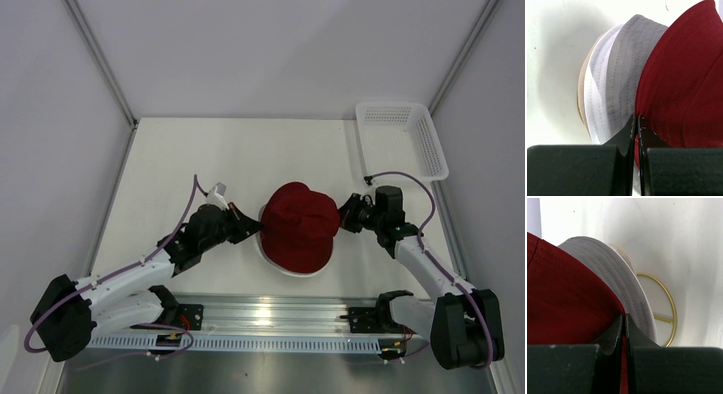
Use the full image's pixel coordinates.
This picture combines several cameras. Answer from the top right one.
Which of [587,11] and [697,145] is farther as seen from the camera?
[587,11]

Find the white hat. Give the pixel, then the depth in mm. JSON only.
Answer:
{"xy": [597, 93], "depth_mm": 150}

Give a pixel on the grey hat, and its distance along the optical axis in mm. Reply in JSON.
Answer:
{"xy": [627, 61], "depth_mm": 149}

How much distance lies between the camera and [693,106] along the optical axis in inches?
5.64

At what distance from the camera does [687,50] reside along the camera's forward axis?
14.8 centimetres

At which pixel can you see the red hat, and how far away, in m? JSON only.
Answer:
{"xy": [702, 77], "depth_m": 0.146}

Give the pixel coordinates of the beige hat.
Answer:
[580,91]

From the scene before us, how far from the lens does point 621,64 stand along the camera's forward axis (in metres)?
0.149

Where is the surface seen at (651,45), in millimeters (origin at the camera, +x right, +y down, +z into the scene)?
(26, -52, 155)

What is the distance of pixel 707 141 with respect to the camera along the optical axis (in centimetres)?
13.9

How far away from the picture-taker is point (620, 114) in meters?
0.148

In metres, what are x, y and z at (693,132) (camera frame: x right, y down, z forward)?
(0.063, 0.031, 0.141)

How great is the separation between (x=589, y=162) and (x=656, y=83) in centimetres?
12.1

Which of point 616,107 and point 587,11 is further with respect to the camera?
point 587,11

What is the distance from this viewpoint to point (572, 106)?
25.3cm

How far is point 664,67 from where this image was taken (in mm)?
146

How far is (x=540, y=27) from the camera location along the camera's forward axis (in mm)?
214

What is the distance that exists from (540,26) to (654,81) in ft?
0.559

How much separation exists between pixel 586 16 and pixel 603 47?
138 millimetres

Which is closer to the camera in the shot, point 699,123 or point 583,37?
point 699,123

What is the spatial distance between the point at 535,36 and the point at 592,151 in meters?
0.224
